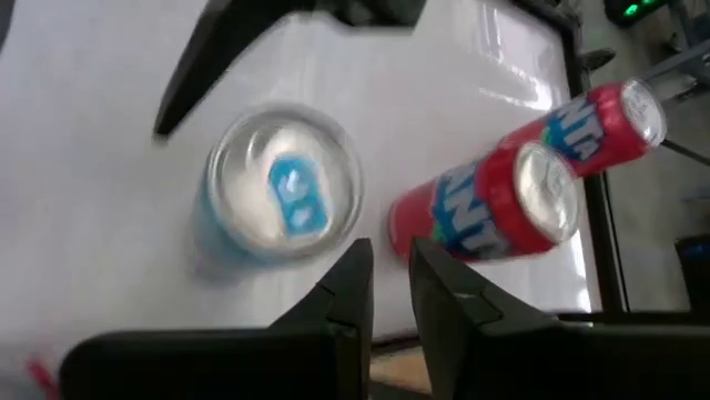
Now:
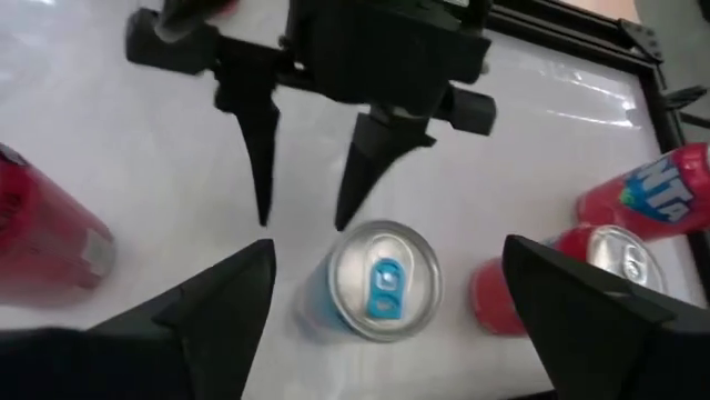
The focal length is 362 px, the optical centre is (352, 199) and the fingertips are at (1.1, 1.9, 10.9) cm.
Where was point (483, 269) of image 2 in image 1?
[403, 199]
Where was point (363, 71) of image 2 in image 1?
out of view
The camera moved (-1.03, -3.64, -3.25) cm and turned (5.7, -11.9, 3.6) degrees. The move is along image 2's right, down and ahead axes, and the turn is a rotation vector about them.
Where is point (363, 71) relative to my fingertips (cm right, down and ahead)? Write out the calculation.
In image 1: out of view, so can't triangulate
Estimated depth ~ 13.6 cm
Right of the camera = (x - centre x) * depth / focal length = (363 - 352) * 13.6 / 362 = 0.4 cm
Down from the camera = (y - centre y) * depth / focal length = (71 - 199) * 13.6 / 362 = -4.8 cm
From the fingertips = (right, down, depth) - fingertips = (0.4, -4.8, 13.6) - (1.1, 1.9, 10.9) = (-0.7, -6.7, 2.7) cm
Would closing now pinch that exact spot? no
